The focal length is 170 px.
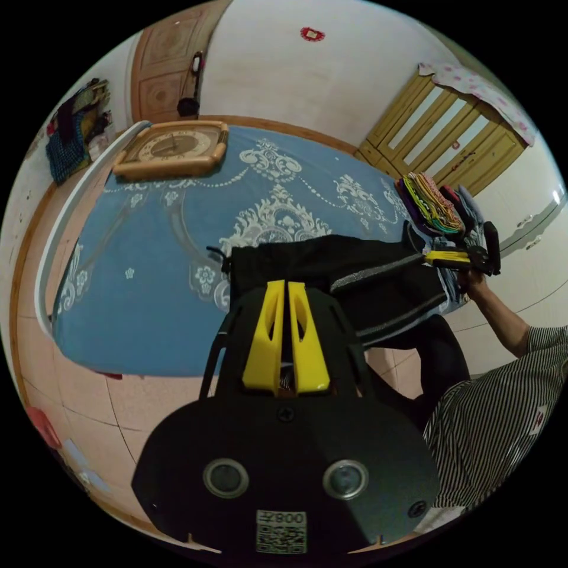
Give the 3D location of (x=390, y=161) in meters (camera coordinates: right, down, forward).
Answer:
(1.307, -1.580, 1.432)

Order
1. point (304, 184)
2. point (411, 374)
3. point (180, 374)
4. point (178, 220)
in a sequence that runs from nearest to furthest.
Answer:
point (180, 374), point (178, 220), point (304, 184), point (411, 374)

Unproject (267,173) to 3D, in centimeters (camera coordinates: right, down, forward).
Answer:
(-5.5, -35.8, 44.2)

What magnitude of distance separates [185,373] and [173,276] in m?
0.18

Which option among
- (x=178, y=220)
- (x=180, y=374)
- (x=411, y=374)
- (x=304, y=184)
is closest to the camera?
(x=180, y=374)

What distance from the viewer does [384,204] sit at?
63.4cm

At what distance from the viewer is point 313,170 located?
52.4 cm

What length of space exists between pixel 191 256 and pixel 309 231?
287mm

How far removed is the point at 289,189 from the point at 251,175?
4.79 inches

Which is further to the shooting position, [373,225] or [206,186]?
[373,225]

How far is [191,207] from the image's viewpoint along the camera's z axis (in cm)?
32.5

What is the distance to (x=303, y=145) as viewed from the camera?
0.58 m

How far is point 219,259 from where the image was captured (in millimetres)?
307

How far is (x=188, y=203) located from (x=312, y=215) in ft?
1.08

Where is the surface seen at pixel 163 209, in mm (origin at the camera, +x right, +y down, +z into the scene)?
(-284, -185, 299)

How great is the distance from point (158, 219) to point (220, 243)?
0.549 ft

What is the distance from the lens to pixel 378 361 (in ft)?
2.92

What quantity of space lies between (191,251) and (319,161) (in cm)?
61.8

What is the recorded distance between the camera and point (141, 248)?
258 mm

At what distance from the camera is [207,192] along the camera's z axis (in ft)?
1.15

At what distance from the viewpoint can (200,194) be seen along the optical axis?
1.124 ft

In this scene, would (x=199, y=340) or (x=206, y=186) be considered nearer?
(x=199, y=340)

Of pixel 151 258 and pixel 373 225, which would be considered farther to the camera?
pixel 373 225
